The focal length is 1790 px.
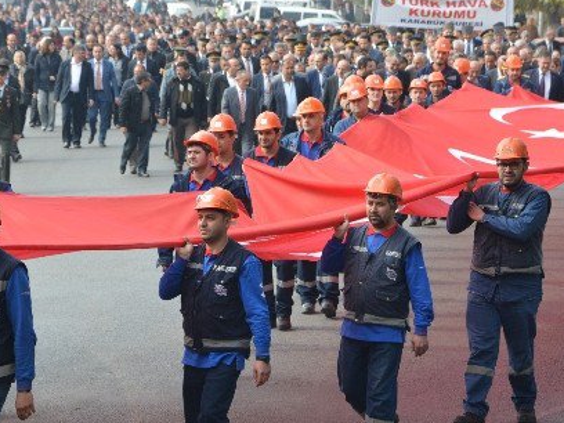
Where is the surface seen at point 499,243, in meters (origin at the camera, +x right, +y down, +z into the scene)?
(1.50, 0.22, 12.37)

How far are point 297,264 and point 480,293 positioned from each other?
4.72m

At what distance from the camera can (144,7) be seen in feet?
261

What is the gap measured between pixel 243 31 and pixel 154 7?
30289 mm

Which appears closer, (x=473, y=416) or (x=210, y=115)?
(x=473, y=416)

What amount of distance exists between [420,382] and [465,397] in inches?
23.7

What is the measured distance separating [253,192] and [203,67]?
824 inches

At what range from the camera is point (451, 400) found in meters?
13.3

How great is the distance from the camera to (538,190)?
12.4 meters

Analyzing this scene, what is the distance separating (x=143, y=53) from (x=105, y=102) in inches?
92.6

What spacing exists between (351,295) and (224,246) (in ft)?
3.76

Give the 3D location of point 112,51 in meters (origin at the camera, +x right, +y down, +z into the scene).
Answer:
(-3.25, -3.07, 34.32)

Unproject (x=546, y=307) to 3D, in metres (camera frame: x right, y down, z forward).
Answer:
(2.53, 0.92, 17.15)

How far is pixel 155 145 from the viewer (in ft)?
110

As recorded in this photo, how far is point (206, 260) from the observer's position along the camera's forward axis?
10568mm

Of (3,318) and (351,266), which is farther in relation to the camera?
(351,266)

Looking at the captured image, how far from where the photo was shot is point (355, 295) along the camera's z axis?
1126 cm

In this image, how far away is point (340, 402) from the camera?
13117mm

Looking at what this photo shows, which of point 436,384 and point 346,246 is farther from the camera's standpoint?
point 436,384

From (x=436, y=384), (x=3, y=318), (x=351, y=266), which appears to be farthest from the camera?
(x=436, y=384)

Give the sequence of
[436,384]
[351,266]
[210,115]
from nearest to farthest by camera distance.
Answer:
[351,266] < [436,384] < [210,115]

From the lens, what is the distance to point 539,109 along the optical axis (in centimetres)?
2014

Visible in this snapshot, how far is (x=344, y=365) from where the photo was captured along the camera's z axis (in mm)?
11360
